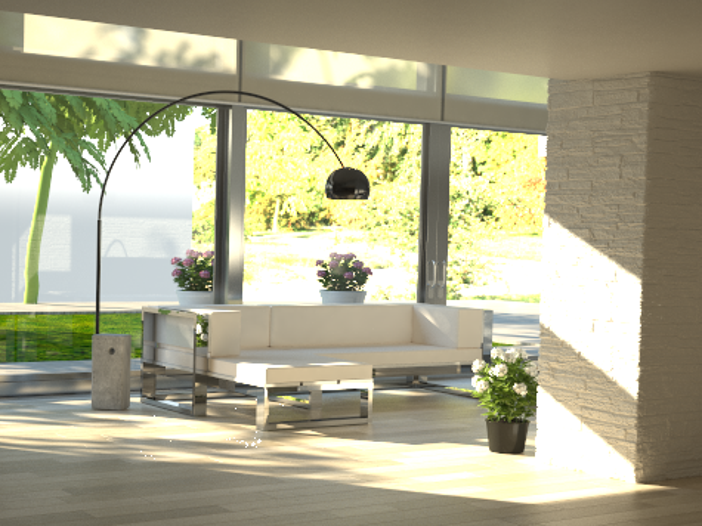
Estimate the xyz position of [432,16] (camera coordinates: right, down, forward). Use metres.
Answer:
(0.30, -0.90, 4.85)

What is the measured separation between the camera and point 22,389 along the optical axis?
8.79 metres

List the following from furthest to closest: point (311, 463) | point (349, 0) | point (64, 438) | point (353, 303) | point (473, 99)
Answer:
point (473, 99), point (353, 303), point (64, 438), point (311, 463), point (349, 0)

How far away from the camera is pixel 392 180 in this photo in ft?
34.2

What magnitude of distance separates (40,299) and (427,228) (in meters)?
3.26

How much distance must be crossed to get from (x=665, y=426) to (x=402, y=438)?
1.68 metres

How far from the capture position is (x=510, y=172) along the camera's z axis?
1113 centimetres

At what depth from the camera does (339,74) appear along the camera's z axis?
10.0 m

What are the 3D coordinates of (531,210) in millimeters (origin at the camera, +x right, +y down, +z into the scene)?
(1548, -449, 11284)

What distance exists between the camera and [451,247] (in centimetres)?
1080

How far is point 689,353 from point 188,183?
4309mm

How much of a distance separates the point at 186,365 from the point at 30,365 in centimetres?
123

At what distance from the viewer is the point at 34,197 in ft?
29.0

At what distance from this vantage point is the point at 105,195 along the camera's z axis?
9.13m

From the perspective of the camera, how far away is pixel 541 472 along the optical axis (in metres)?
6.47

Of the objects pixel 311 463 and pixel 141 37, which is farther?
pixel 141 37

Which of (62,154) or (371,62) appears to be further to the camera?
(371,62)

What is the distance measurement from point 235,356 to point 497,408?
192cm

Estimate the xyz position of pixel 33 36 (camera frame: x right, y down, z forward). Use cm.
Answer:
(-209, -149, 864)

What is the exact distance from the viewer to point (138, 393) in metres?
9.15

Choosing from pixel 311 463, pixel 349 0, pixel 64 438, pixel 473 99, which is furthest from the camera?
pixel 473 99

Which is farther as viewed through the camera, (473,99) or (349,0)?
(473,99)

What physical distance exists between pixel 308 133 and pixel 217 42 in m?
1.02
